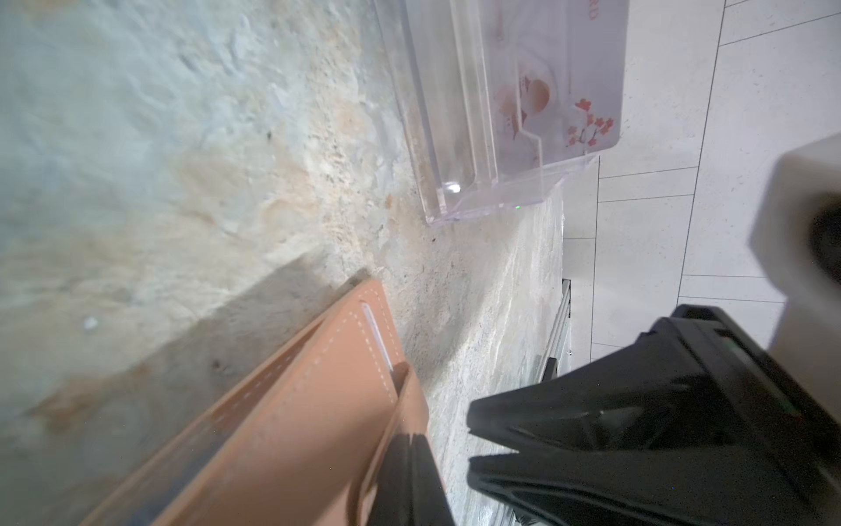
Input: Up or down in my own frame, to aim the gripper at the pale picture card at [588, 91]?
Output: Go up.
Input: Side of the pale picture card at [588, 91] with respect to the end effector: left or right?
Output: Confirmed: right.
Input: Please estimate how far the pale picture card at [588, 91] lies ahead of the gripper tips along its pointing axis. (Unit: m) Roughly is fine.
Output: Around 0.08 m to go.
